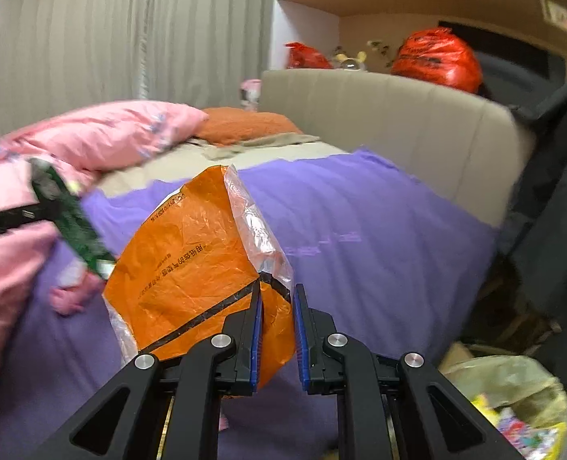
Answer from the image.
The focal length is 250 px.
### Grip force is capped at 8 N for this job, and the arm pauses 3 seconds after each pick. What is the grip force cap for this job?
8 N

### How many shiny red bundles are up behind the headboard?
Two

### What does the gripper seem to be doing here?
Picking up or holding a wrapper

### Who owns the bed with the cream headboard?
The photo can't tell me who owns it.

### Can you measure pixel (x=329, y=141) to the orange bag near (x=194, y=278) in centimeters?
Around 100.6cm.

